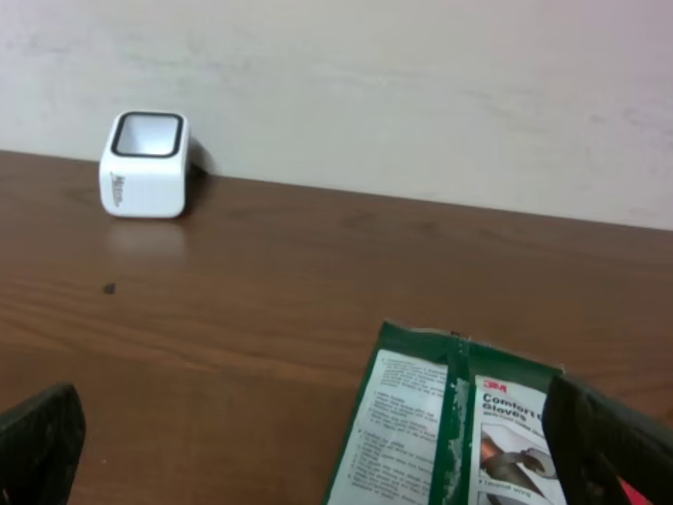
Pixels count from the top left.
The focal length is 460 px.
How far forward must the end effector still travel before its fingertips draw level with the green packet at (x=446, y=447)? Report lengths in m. About 0.125 meters.
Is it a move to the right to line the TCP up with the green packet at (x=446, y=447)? Yes.
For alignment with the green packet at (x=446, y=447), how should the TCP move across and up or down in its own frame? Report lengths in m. Right 0.081 meters; down 0.143 meters.
